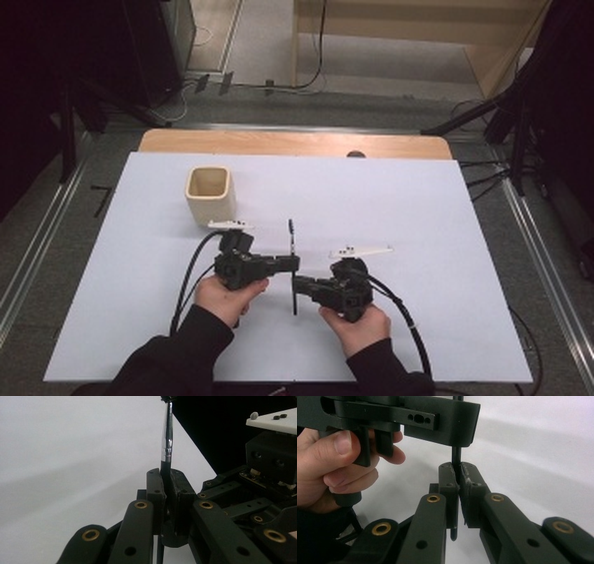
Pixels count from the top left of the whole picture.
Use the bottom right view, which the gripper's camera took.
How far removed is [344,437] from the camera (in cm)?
9.6

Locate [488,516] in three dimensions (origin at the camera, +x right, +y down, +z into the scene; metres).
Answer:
(0.020, 0.017, 0.070)

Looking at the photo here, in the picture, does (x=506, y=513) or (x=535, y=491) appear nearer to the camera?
(x=506, y=513)

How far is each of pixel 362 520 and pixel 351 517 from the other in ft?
0.15

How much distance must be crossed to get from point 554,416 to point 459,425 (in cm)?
13.6

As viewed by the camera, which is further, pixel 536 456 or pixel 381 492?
pixel 381 492

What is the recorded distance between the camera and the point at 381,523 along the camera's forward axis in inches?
2.39

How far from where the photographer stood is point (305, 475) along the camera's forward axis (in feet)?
0.39

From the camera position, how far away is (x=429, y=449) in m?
0.24

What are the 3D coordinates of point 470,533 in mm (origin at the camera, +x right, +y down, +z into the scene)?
(26, 54, 153)

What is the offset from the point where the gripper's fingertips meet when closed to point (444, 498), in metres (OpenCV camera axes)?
(-0.009, 0.003, -0.038)

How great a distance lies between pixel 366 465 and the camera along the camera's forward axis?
11.3cm

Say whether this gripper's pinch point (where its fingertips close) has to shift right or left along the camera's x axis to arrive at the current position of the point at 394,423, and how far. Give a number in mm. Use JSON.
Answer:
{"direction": "left", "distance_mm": 38}

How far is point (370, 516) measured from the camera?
256 mm

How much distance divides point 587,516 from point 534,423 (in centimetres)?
10.2

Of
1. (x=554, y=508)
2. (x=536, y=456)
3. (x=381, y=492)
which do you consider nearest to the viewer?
(x=554, y=508)

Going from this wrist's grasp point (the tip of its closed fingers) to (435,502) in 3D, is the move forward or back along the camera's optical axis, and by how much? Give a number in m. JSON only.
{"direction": "back", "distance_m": 0.041}

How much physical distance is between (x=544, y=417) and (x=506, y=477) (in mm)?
76

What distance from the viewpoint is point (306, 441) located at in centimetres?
13.3

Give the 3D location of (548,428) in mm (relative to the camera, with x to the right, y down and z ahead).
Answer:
(105, -53, 153)

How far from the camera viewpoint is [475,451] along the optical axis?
191mm

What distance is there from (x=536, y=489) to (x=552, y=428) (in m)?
0.07

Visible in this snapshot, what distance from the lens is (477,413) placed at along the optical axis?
76 millimetres

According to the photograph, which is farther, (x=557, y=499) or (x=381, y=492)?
(x=381, y=492)

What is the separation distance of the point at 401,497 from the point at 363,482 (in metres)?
0.09

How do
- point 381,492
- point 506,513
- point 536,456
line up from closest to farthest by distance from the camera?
point 506,513 → point 536,456 → point 381,492

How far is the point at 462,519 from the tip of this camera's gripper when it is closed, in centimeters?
6.4
